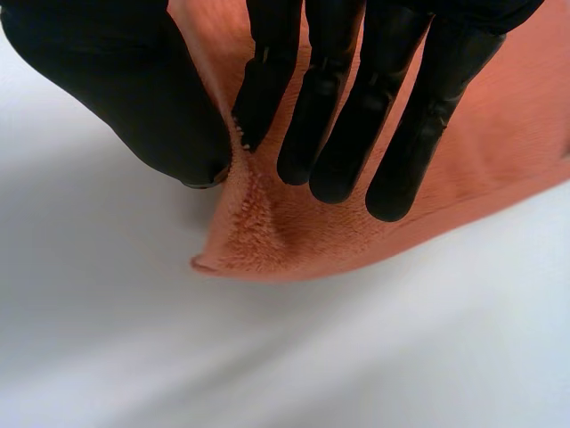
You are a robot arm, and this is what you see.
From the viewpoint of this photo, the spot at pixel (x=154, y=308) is 6.4 inches away.
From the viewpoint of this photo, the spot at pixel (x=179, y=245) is 6.6 inches away.
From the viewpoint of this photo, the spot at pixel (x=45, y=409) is 6.0 inches away.
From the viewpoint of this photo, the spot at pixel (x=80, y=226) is 6.2 inches away.
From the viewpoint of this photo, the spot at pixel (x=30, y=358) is 6.0 inches away.
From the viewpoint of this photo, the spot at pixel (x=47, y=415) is 6.0 inches away.
